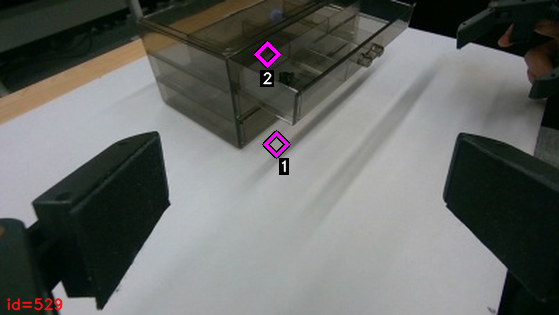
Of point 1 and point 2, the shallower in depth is point 2.
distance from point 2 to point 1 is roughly 9.3 cm
